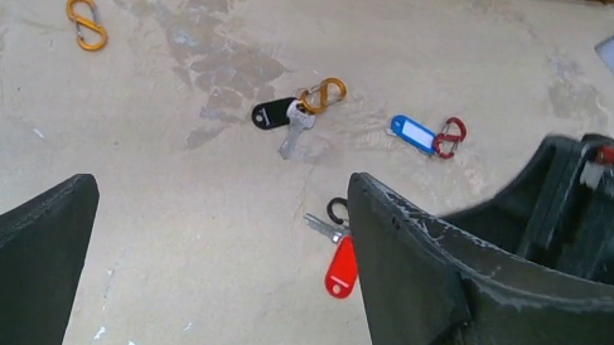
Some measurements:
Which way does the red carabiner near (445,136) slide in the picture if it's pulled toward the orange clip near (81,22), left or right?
Left.

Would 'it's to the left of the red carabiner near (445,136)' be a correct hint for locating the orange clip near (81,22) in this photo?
Yes.

